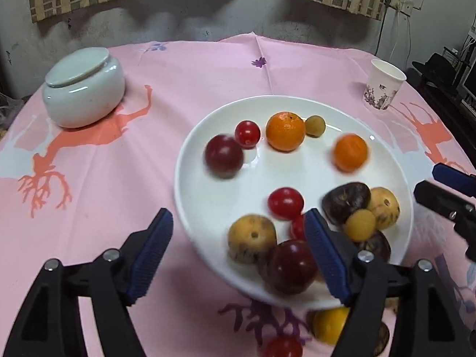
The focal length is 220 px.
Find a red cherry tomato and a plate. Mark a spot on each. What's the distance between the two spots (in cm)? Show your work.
Red cherry tomato: at (285, 203), depth ≈ 18.6 cm
Plate: at (208, 203), depth ≈ 20.4 cm
Difference across the image ≈ 6.8 cm
Depth difference = 20.4 - 18.6 = 1.8 cm
Distance = sqrt(difference across the image^2 + depth difference^2) = sqrt(6.8^2 + 1.8^2) = 7.0 cm
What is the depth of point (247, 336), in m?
0.132
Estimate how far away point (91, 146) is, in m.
0.243
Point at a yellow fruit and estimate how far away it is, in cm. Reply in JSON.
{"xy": [327, 322], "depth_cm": 11.7}
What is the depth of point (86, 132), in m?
0.263
